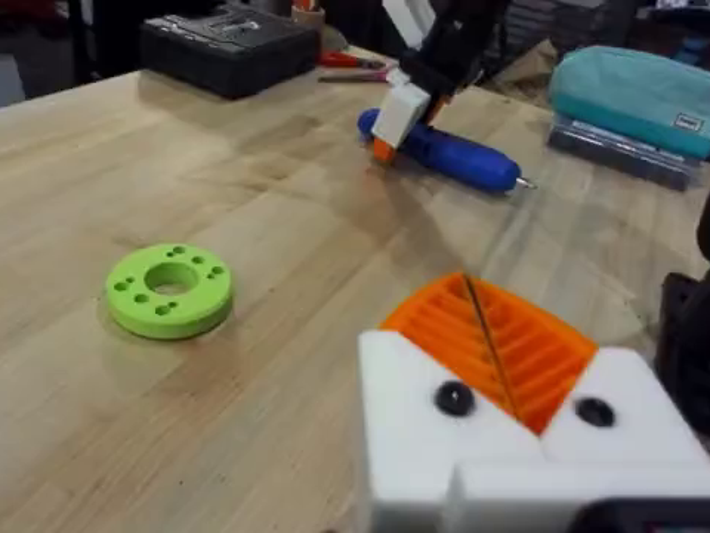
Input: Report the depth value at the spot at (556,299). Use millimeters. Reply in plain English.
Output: The z-distance from the camera to the spot at (556,299) is 487 mm.
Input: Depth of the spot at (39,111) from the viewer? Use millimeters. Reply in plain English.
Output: In this image, the depth of the spot at (39,111) is roughly 596 mm.
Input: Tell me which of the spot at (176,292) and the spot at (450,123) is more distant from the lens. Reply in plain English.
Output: Checking the spot at (176,292) against the spot at (450,123), the farther from the camera turns out to be the spot at (450,123).
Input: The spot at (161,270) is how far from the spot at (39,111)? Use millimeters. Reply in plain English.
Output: In the real scene, the spot at (39,111) and the spot at (161,270) are separated by 338 mm, point to point.
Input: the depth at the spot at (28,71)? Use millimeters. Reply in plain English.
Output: In this image, the depth of the spot at (28,71) is roughly 2719 mm.
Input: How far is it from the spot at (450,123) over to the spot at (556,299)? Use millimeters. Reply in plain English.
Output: The distance separating the spot at (450,123) and the spot at (556,299) is roughly 382 mm.
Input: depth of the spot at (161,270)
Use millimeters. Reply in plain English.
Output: The distance between the camera and the spot at (161,270) comes out to 401 mm.
